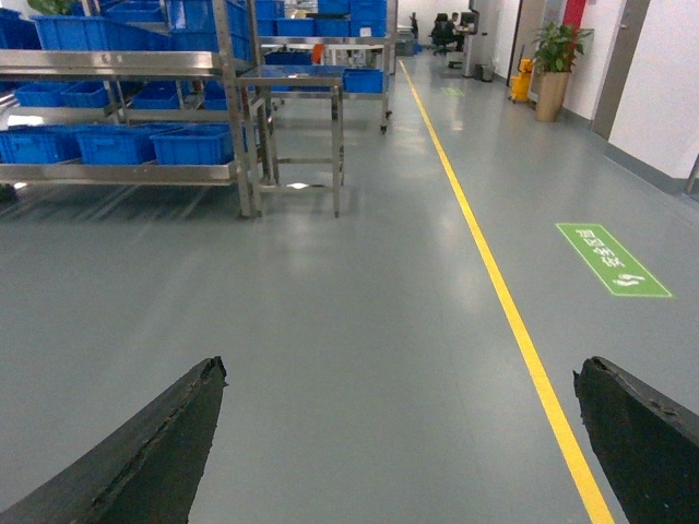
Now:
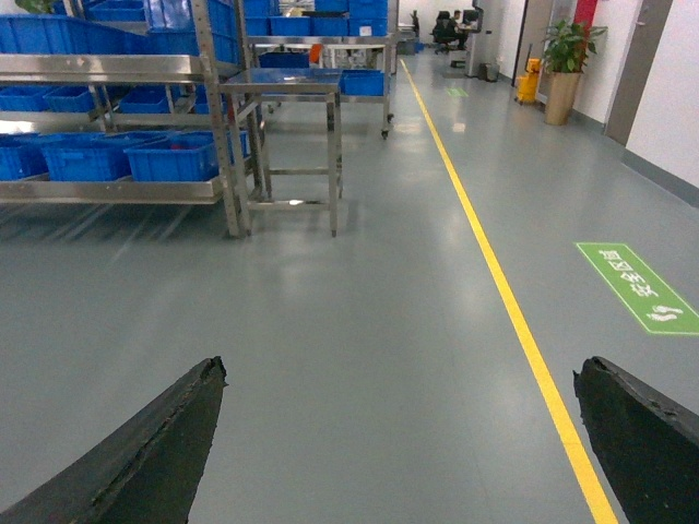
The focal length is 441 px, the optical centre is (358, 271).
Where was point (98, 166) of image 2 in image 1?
[126, 151]
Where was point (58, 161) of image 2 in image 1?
[90, 146]
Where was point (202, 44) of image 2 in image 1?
[222, 42]
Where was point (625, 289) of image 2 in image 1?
[596, 261]
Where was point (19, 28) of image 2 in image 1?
[62, 28]
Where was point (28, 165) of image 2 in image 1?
[63, 150]
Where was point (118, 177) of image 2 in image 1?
[144, 161]
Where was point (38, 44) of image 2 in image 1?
[79, 41]
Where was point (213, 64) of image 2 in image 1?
[230, 60]
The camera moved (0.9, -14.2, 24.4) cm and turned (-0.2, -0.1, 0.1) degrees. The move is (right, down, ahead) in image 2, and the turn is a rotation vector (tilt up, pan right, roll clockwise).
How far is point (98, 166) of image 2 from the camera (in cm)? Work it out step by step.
Match in image 1: (126, 151)
Lens distortion: small
With the camera's turn undone = (126, 151) rotated by (0.2, 0.1, -0.1) degrees = (127, 150)
Disparity in x = 127 - 98 = 29 px
Pixels from centre = 127 - 358 = -231 px
Depth = (focal length · move right - pixels from centre · move ahead) / disparity = (441 · 0.9 - (-231) · 24.4) / 29 = (396.9 - (-5636.4)) / 29 = 6033.3 / 29 = 208.0 cm
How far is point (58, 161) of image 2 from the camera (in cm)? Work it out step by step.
Match in image 1: (90, 146)
Lens distortion: small
With the camera's turn undone = (90, 146) rotated by (0.2, 0.1, -0.1) degrees = (91, 145)
Disparity in x = 91 - 58 = 33 px
Pixels from centre = 91 - 358 = -267 px
Depth = (focal length · move right - pixels from centre · move ahead) / disparity = (441 · 0.9 - (-267) · 24.4) / 33 = (396.9 - (-6514.8)) / 33 = 6911.7 / 33 = 209.4 cm
